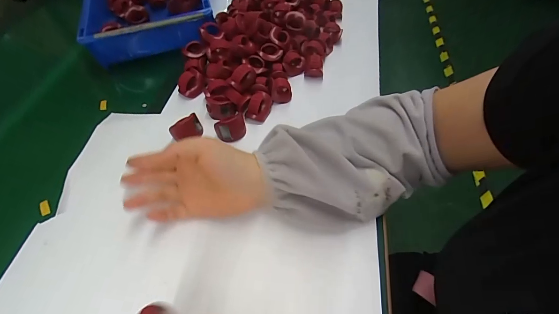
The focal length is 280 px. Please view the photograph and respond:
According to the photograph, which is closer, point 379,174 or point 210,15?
point 379,174

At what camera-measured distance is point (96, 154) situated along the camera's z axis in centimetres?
36.4

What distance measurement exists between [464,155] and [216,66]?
340mm

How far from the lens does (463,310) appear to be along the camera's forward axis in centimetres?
33.5

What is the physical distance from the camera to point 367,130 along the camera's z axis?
0.973ft

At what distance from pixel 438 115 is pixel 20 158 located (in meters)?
0.745

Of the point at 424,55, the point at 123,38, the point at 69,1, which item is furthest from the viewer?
the point at 424,55

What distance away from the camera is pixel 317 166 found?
0.922ft

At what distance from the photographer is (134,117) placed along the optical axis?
0.407m

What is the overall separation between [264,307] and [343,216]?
0.406 ft

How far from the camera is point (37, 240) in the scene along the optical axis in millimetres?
304

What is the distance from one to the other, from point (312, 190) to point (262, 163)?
57 mm

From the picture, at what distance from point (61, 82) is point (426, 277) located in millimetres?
846

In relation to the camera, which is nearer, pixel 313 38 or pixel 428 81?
pixel 313 38

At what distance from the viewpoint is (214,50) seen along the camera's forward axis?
0.423 metres

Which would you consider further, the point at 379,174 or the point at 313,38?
the point at 313,38

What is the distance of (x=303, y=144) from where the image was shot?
0.959ft

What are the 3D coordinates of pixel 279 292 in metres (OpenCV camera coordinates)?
(0.000, 0.143, 0.299)

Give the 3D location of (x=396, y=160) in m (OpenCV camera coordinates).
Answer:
(0.119, 0.003, 0.291)

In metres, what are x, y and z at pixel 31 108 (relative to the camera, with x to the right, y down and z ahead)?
(-0.587, -0.115, 0.674)

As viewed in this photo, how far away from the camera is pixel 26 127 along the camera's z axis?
2.093 feet

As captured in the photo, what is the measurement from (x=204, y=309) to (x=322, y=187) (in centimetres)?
16.6

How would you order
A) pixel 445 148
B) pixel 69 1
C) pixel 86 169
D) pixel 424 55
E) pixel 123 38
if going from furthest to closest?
pixel 424 55 > pixel 69 1 > pixel 123 38 > pixel 86 169 > pixel 445 148
